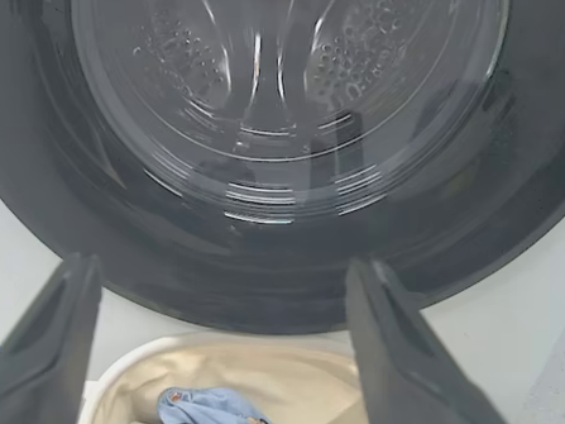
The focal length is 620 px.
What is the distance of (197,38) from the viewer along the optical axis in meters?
0.474

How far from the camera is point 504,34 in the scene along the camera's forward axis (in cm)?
42.9

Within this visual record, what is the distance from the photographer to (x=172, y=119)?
1.642ft

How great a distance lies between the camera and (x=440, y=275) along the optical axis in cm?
50.2

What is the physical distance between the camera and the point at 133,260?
0.505 m

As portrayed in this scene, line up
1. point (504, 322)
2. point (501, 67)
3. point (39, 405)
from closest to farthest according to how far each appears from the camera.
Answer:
point (39, 405) < point (501, 67) < point (504, 322)

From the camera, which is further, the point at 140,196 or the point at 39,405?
the point at 140,196

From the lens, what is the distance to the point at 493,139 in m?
0.460

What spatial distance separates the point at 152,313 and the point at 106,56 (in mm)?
238

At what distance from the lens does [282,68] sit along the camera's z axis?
485 mm

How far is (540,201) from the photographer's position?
0.470 m

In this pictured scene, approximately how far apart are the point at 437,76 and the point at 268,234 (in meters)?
0.181

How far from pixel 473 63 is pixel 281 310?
24.5 cm

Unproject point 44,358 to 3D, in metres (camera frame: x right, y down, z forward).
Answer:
(-0.032, 0.020, 0.081)

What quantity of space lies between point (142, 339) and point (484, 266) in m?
0.315

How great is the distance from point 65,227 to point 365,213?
0.242 m

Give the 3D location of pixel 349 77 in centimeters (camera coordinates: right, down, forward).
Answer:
(5.1, -10.4, 48.4)

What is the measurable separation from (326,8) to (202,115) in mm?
131

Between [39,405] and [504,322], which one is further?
[504,322]

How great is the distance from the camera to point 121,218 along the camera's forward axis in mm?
498

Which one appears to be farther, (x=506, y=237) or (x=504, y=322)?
(x=504, y=322)

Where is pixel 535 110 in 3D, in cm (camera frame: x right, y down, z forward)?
(17.6, -7.1, 44.3)

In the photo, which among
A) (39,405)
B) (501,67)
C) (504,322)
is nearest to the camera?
(39,405)
